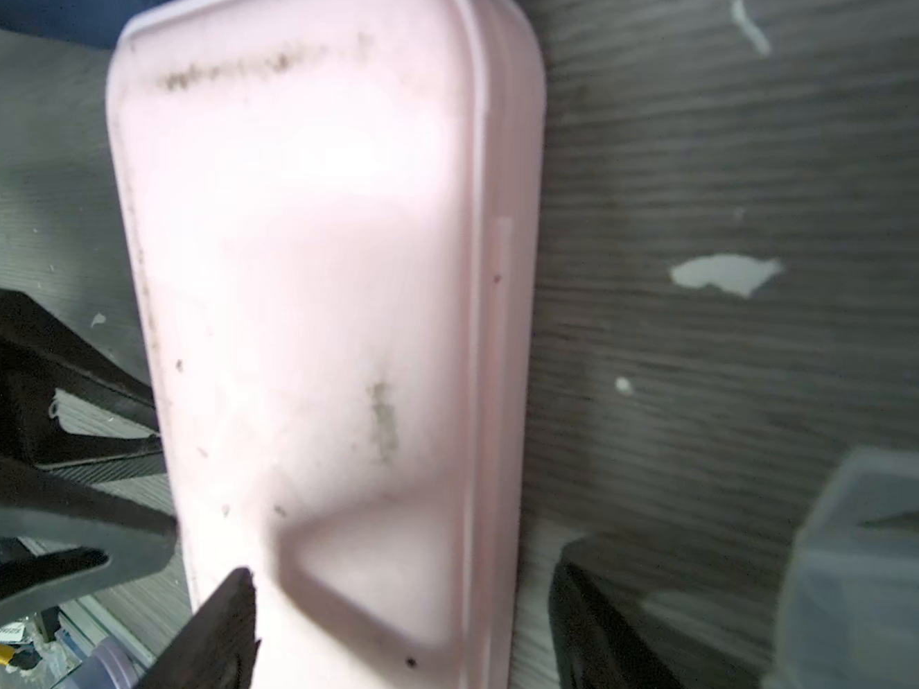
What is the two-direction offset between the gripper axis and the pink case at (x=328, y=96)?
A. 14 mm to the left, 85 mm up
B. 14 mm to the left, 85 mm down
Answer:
A
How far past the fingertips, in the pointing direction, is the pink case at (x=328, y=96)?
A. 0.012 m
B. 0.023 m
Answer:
A
